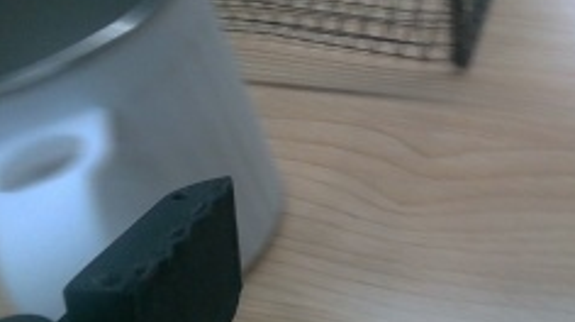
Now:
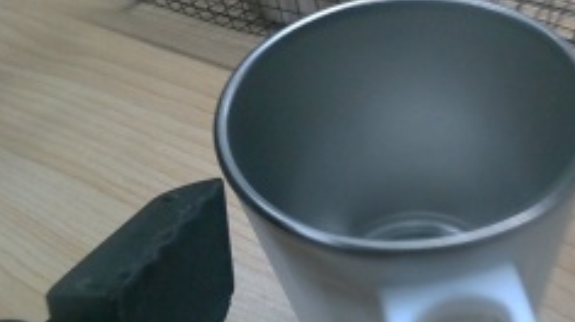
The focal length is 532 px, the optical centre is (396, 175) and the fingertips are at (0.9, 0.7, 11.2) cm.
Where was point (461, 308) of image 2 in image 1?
[50, 150]
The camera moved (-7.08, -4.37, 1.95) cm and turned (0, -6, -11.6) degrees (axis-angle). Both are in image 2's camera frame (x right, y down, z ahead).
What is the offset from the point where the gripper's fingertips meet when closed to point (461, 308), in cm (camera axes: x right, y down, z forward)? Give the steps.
Same point in image 1: (50, 150)
Lens distortion: small
Corrected for the turn = (50, 150) rotated by (0, 6, 11.6) degrees = (135, 92)
Parallax in x = 135 - 461 = -326 px
Pixels from centre = 135 - 396 = -261 px
Depth = (focal length * move right - pixels from centre * move ahead) / parallax = (532 * (-7.08) - (-261) * 1.95) / (-326) = (-3766.56 - (-508.95)) / (-326) = -3257.61 / (-326) = 10.0 cm
Right of the camera = (x - centre x) * depth / focal length = (461 - 396) * 10.0 / 532 = 1.2 cm
Down from the camera = (y - centre y) * depth / focal length = (308 - 175) * 10.0 / 532 = 2.5 cm
Offset = (right, down, depth) - fingertips = (1.2, 2.5, 10.0) - (0.9, 0.7, 11.2) = (0.3, 1.8, -1.2) cm
Between the fingers? maybe
